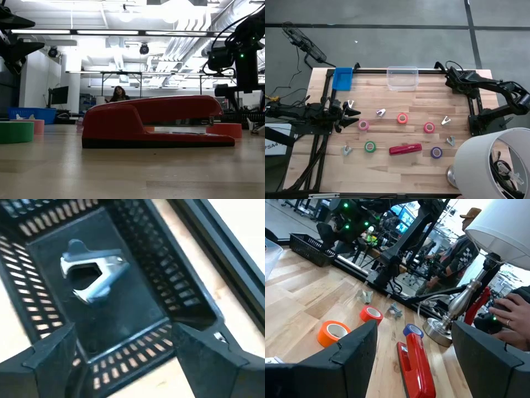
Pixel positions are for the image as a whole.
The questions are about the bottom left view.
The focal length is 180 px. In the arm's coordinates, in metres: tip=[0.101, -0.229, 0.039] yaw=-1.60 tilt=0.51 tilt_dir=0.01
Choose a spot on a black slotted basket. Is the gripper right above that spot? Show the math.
Black slotted basket: pixel (161, 282)
Spot straight below the gripper: (121, 328)
Gap right in the image ≈ 0.034 m
Gap up in the image ≈ 0.039 m
Image right, in the arm's axes = (cos(yaw), sin(yaw)) = (cos(-1.60), sin(-1.60)) = (-0.029, -1.000)
Image up, in the arm's axes = (-sin(yaw), cos(yaw)) = (1.000, -0.029)
Move = gap right × image right + gap up × image up = 0.034 × (-0.029, -1.000) + 0.039 × (1.000, -0.029) = (0.038, -0.035) m
New position = tip + move = (0.101, -0.229) + (0.038, -0.035) = (0.139, -0.264) m
Length of the move = √(0.038² + (-0.035)²) = 0.052 m
Lined up (within 0.02 m)? 0.052 ≥ 0.02, so no
